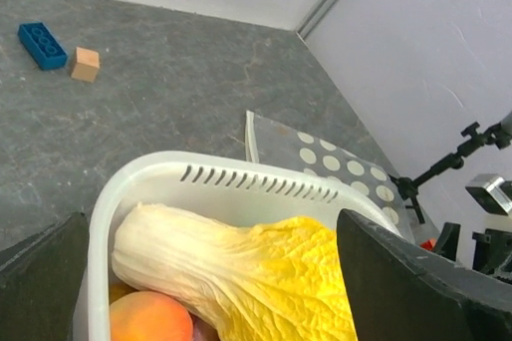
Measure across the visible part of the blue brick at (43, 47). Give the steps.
Real size ≈ 7.1 cm
Edge pixels: (26, 24), (58, 67)
Size in pixels = √((58 - 26)² + (67 - 24)²) = 54 px
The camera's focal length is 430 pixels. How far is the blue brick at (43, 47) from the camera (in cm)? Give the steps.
Distance from the camera = focal length × real size / size in pixels = 430 × 7.1 / 54 = 56.5 cm
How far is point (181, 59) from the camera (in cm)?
71.2
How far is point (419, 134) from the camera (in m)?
0.868
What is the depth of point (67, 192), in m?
0.460
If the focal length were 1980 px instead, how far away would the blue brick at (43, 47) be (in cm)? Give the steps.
Distance from the camera = focal length × real size / size in pixels = 1980 × 7.1 / 54 = 260.3 cm
